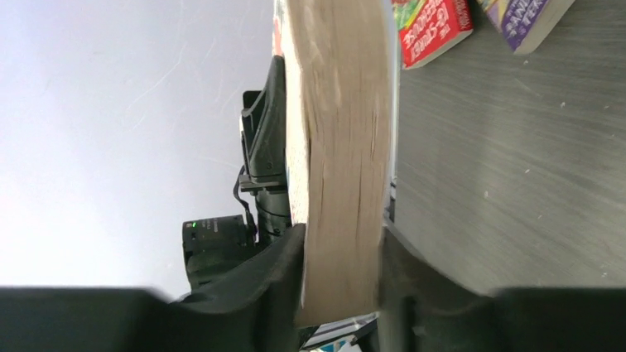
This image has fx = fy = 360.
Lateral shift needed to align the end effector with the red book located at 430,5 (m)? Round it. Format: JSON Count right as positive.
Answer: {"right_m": 0.10}
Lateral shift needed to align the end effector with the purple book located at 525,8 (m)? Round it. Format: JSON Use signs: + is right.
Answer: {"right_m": 0.15}
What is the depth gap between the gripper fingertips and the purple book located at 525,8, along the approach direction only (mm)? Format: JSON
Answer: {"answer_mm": 219}
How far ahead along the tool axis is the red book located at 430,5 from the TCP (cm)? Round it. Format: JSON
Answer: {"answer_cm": 33}
